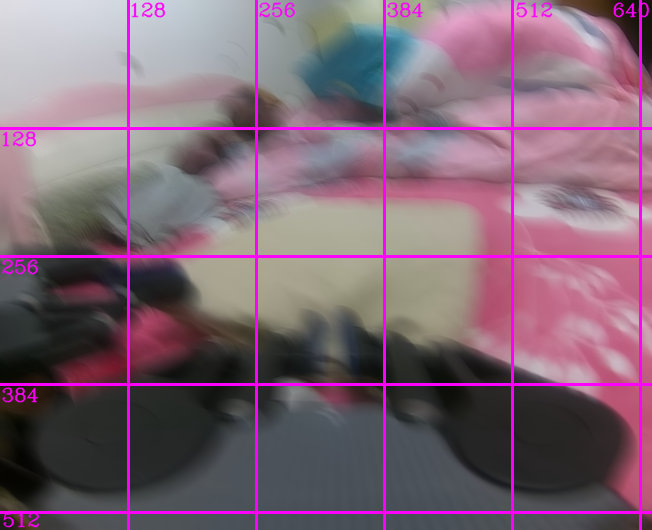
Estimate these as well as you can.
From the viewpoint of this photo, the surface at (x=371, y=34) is 0.697 metres away.
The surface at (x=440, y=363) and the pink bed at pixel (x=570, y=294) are 0.158 metres apart.
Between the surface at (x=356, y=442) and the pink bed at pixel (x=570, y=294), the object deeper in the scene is the pink bed at pixel (x=570, y=294).
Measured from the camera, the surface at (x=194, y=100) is 1.201 metres away.
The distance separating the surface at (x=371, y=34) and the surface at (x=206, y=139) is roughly 0.700 metres.
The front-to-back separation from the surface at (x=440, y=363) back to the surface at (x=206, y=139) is 0.951 metres.
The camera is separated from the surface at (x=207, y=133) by 1.034 metres.
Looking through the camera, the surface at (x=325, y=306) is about 0.149 metres away.
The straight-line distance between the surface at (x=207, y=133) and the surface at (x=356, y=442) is 1.196 metres.
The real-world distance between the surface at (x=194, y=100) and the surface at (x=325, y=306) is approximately 1.437 metres.
